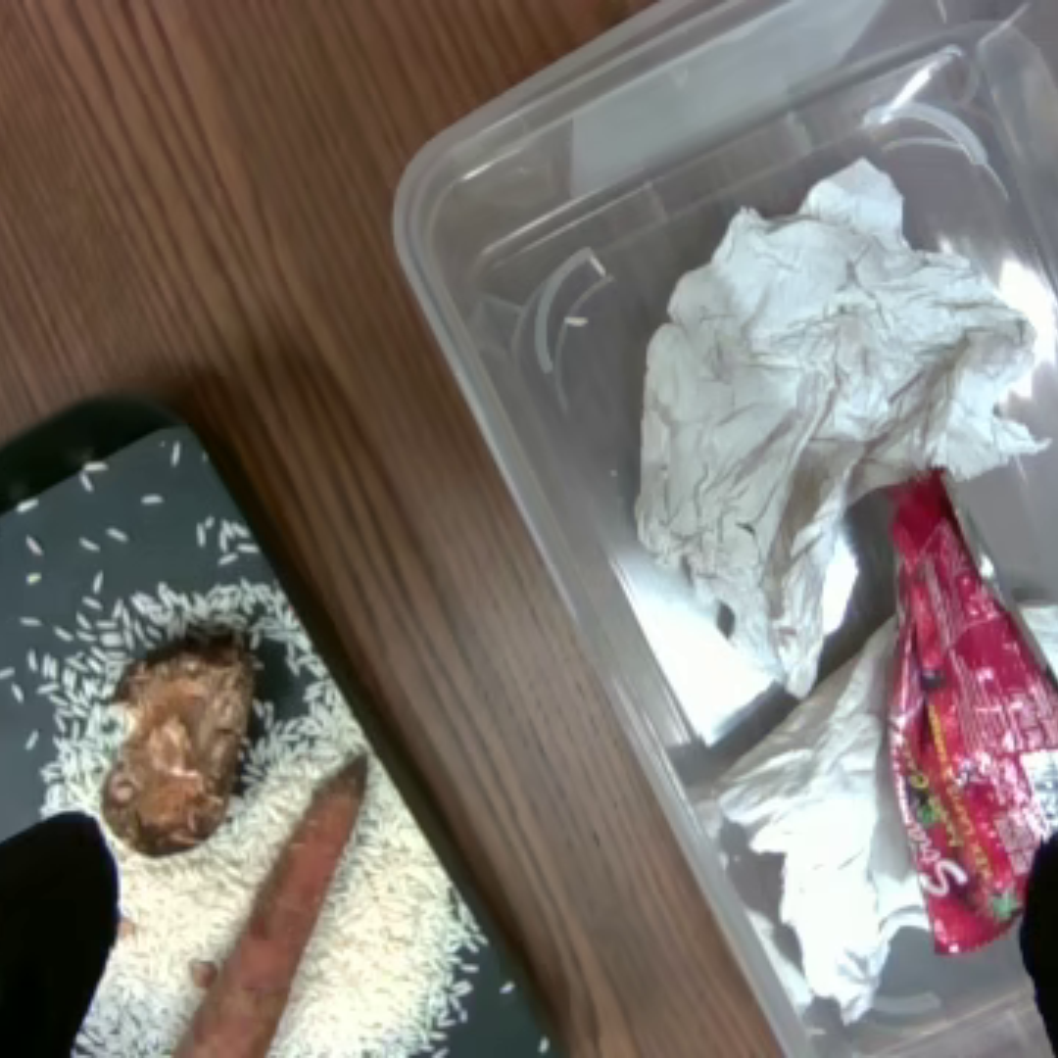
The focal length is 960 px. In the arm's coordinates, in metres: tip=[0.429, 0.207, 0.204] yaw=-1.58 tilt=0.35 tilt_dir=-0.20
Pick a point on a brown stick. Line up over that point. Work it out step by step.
Brown stick: at (239, 1012)
Spot straight below the gripper: (525, 561)
Gap right in the image ≈ -0.087 m
Gap up in the image ≈ -0.134 m
Image right, in the arm's axes = (cos(yaw), sin(yaw)) = (cos(-1.58), sin(-1.58)) = (-0.009, -1.000)
Image up, in the arm's axes = (-sin(yaw), cos(yaw)) = (1.000, -0.009)
Move = gap right * image right + gap up * image up = -0.087 * (-0.009, -1.000) + (-0.134) * (1.000, -0.009) = (-0.133, 0.088) m
New position = tip + move = (0.429, 0.207) + (-0.133, 0.088) = (0.296, 0.295) m
Distance to move = sqrt((-0.133)^2 + 0.088^2) = 0.159 m
Lined up to begin with (within 0.02 m)? 0.159 >= 0.02, so no
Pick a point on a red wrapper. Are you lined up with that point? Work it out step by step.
Red wrapper: at (1003, 780)
Spot straight below the gripper: (525, 561)
Gap right in the image ≈ 0.137 m
Gap up in the image ≈ -0.056 m
Image right, in the arm's axes = (cos(yaw), sin(yaw)) = (cos(-1.58), sin(-1.58)) = (-0.009, -1.000)
Image up, in the arm's axes = (-sin(yaw), cos(yaw)) = (1.000, -0.009)
Move = gap right * image right + gap up * image up = 0.137 * (-0.009, -1.000) + (-0.056) * (1.000, -0.009) = (-0.057, -0.136) m
New position = tip + move = (0.429, 0.207) + (-0.057, -0.136) = (0.372, 0.071) m
Distance to move = sqrt((-0.057)^2 + (-0.136)^2) = 0.147 m
Lined up (within 0.02 m)? 0.147 >= 0.02, so no
